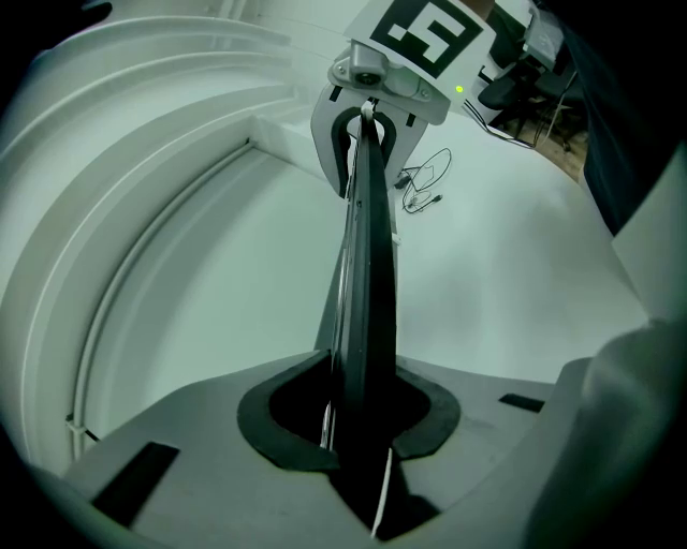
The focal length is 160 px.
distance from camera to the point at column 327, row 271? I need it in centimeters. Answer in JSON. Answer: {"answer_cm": 73.6}
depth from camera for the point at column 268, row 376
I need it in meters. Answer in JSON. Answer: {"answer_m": 0.068}
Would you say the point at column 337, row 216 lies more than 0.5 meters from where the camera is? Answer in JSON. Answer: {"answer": true}
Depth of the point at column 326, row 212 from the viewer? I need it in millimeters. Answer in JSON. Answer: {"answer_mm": 892}
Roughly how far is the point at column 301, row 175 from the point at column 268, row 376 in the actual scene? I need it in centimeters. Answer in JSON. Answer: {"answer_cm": 114.0}
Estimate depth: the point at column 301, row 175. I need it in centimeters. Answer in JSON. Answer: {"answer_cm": 94.2}
